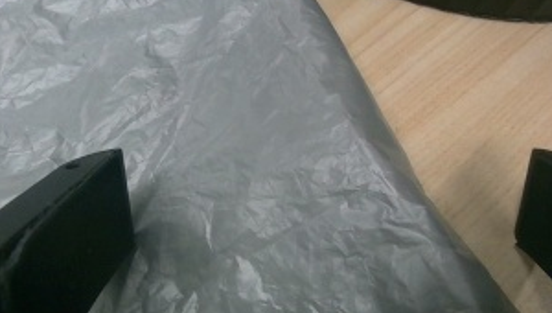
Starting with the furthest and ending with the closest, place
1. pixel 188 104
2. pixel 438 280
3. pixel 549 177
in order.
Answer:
pixel 188 104 > pixel 438 280 > pixel 549 177

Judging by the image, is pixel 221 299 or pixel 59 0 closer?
pixel 221 299

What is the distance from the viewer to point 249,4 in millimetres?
133

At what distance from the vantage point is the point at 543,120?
0.114 m

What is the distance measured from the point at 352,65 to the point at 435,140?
0.110 feet

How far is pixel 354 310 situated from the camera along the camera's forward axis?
95 millimetres

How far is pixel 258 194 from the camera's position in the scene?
10.7 centimetres

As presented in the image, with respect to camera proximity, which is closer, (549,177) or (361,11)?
(549,177)

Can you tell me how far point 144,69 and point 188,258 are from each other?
0.195ft

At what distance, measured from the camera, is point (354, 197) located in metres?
0.106

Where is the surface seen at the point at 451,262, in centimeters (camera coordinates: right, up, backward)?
(4.4, -2.6, -9.9)

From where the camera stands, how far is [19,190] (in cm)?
10.7

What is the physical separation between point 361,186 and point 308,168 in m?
0.015

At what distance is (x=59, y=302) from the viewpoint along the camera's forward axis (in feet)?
0.215

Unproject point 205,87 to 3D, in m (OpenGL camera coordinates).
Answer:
(-0.021, 0.021, -0.120)

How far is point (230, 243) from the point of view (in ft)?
0.333

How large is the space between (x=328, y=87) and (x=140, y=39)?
0.062 m

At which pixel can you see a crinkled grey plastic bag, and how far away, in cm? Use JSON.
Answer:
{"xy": [170, 102], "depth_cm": 11.8}
